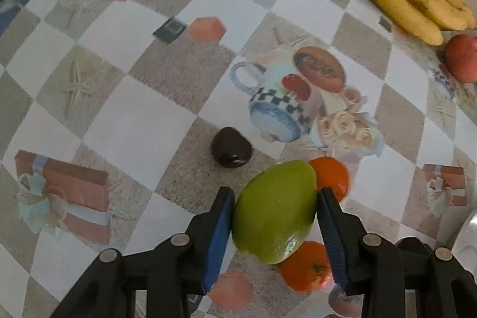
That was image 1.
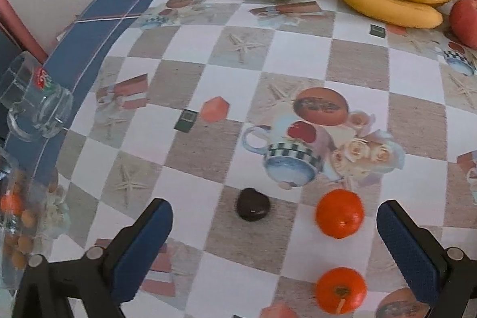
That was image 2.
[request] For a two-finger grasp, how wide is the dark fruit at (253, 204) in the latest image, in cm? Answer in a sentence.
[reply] The width across the dark fruit at (253, 204) in the latest image works out to 2.7 cm.
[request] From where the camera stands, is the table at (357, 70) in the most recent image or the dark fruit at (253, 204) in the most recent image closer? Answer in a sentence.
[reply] Out of the table at (357, 70) in the most recent image and the dark fruit at (253, 204) in the most recent image, closest to the camera is the dark fruit.
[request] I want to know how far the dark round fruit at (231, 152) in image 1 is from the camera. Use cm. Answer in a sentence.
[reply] From the lens, the dark round fruit at (231, 152) in image 1 is about 15.4 cm away.
